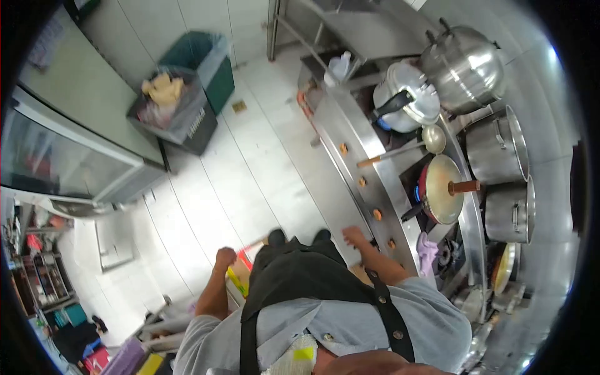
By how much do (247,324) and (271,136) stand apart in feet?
4.30

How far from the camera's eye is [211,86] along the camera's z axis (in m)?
1.00

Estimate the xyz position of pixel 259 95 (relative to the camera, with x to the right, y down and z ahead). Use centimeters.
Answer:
(-25.5, -73.6, 138.1)

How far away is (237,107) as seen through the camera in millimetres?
1397

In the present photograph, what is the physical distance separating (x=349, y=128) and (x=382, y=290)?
60.9 centimetres

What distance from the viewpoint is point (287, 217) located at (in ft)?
4.28

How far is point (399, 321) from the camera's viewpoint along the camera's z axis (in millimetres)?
171

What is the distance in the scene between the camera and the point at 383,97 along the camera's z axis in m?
0.61

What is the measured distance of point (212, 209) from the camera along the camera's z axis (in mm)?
1240

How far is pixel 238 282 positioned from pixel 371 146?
1.18 meters

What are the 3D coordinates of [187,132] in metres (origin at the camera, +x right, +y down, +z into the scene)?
(-0.587, -0.317, 0.934)

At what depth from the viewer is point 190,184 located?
1237mm

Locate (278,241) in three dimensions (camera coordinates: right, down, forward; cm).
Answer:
(-8.6, 33.3, 119.5)

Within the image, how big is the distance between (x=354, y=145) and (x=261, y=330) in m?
0.72

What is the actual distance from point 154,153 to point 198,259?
0.79 m

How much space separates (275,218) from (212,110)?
33.46 inches

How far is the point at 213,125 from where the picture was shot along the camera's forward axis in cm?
123.0

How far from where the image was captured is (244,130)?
1.34 meters
